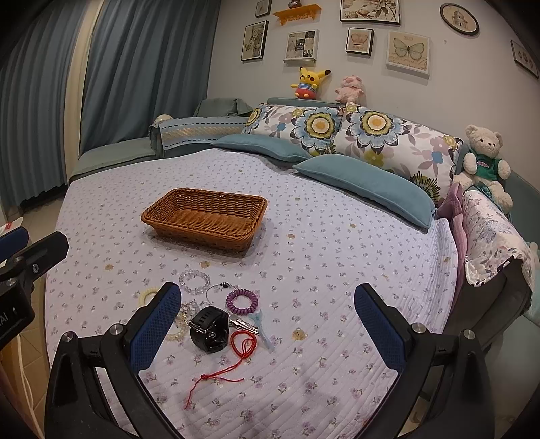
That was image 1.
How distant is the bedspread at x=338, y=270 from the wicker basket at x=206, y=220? ~0.35 metres
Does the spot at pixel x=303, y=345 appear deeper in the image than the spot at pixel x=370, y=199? nope
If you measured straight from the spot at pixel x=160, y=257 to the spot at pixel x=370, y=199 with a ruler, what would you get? ~0.75 metres
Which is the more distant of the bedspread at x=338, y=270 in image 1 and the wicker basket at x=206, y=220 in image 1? the wicker basket
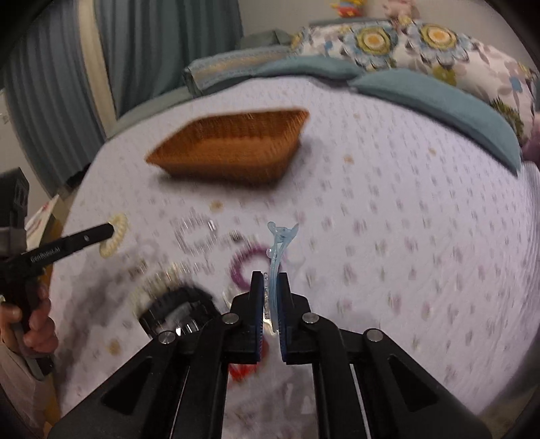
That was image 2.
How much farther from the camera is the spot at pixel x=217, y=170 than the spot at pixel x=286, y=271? ~0.10 metres
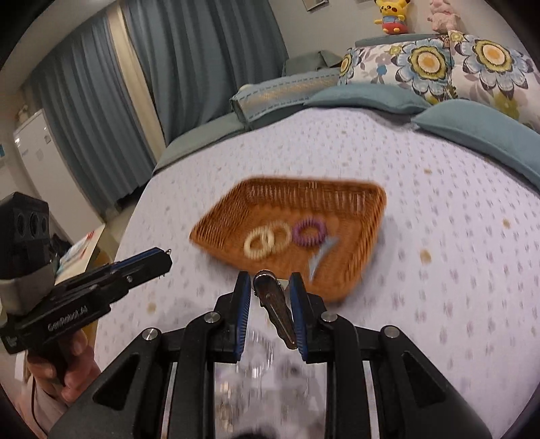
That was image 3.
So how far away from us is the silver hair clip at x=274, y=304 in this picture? ~0.11 metres
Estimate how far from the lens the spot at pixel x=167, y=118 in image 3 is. ~1.72 metres
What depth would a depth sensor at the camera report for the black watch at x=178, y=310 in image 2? ~0.13 metres
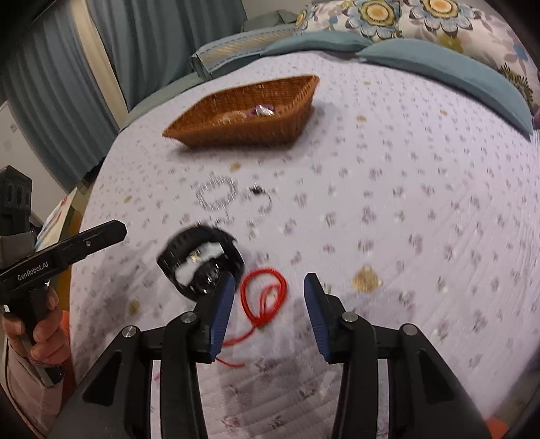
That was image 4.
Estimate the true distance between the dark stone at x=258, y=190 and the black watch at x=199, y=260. ~0.11 metres
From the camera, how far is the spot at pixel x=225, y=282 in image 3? ~0.31 metres
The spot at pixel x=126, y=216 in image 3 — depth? ~2.01 metres
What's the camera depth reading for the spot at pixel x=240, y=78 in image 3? ~1.83 metres
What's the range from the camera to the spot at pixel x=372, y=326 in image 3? ~0.19 metres
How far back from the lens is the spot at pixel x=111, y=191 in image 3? ~1.93 metres
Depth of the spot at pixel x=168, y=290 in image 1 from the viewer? ~0.10 metres
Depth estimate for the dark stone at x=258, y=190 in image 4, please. ~0.25 metres
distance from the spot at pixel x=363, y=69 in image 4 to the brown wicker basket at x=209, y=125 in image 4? ~0.55 metres
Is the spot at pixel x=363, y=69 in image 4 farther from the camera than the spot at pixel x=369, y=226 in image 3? yep
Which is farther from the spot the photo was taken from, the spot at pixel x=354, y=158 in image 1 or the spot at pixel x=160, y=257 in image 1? the spot at pixel x=354, y=158 in image 1
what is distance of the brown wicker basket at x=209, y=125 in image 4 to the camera ~0.28 metres
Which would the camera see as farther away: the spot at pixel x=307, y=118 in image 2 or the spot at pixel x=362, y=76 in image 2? the spot at pixel x=362, y=76 in image 2
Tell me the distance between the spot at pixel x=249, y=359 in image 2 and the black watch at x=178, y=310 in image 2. ~0.08 metres
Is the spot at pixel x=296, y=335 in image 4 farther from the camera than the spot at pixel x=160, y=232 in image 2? nope
